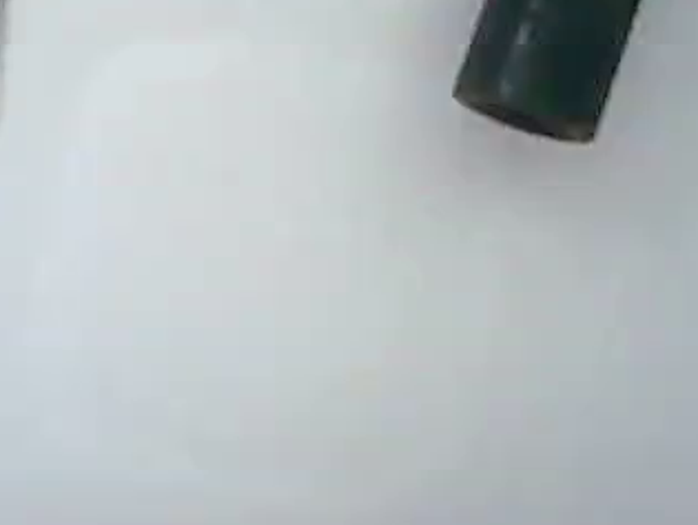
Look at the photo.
<question>From the camera, how far is point (193, 224)? No need to be exact.</question>
<answer>281mm.</answer>
<question>depth of point (12, 136)
No need to be exact.</question>
<answer>It's 275mm away.</answer>
<question>From this vantage point, how far off is point (65, 388)? No need to be exact.</question>
<answer>Somewhere near 274mm.</answer>
<question>From the camera, how far is point (315, 386)? No need to be exact.</question>
<answer>I'd estimate 283mm.</answer>
